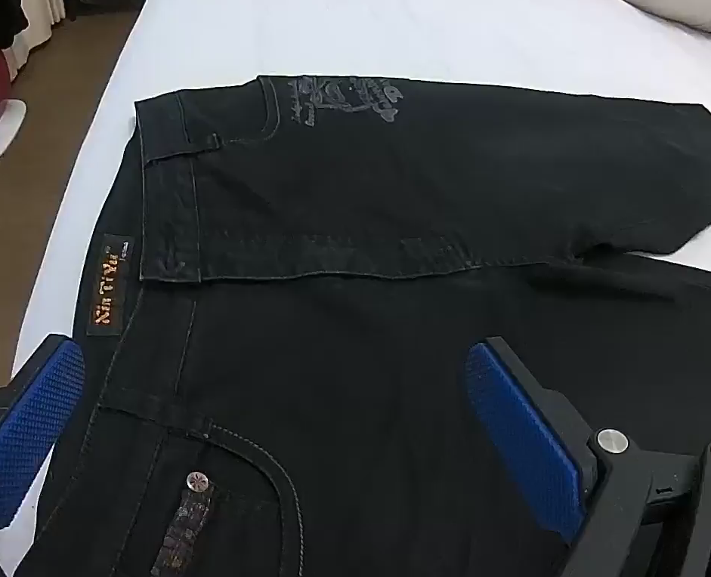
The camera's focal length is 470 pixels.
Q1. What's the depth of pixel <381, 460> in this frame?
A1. 9.6 inches.

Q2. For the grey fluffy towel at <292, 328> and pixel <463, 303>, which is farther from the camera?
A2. I can't answer that: there isn't a grey fluffy towel in the photo.

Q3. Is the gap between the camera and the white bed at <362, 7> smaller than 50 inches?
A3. Yes.

